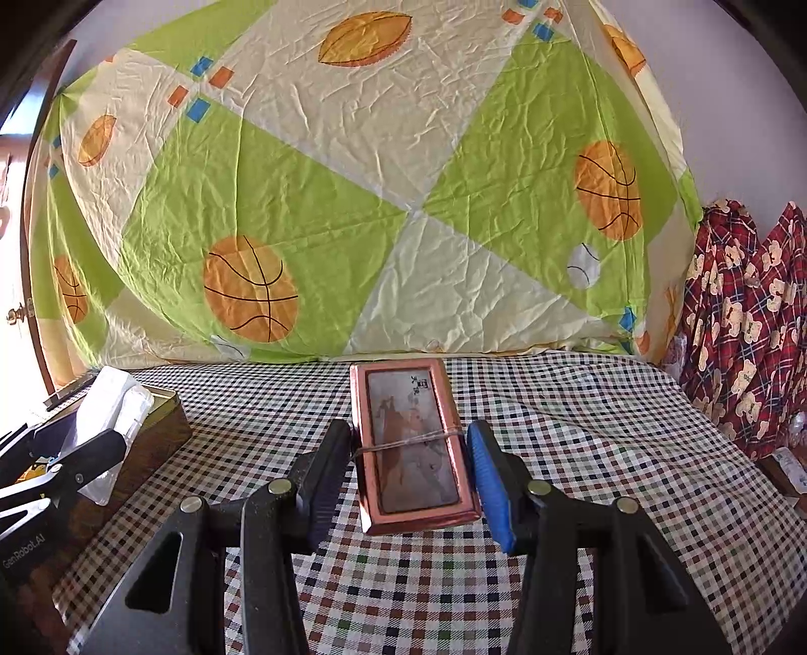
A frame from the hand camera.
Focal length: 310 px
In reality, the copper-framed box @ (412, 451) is 39 mm wide.
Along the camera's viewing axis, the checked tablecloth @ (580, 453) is 236 mm out.
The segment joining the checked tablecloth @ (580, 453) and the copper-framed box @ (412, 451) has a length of 207 mm.
